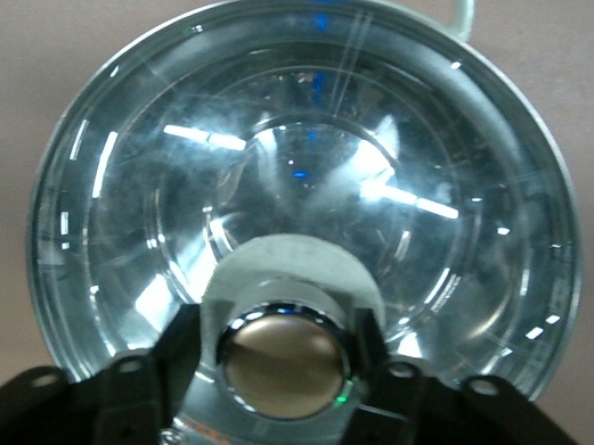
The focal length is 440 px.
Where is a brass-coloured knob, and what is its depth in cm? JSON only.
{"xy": [281, 361], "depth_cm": 13.5}
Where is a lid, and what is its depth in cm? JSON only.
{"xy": [300, 161], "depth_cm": 20.8}
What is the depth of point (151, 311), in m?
0.211
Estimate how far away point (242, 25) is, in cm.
17.2
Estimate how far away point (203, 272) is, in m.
0.215
